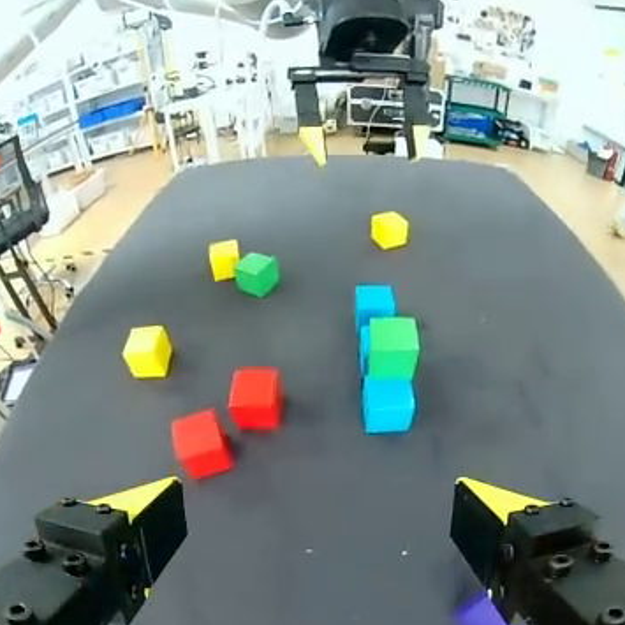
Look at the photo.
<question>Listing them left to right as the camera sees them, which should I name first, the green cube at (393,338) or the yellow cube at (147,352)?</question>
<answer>the yellow cube</answer>
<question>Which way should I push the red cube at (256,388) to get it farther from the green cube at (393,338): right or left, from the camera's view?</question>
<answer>left</answer>
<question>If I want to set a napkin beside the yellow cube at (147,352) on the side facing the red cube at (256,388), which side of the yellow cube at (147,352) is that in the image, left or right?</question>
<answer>right</answer>
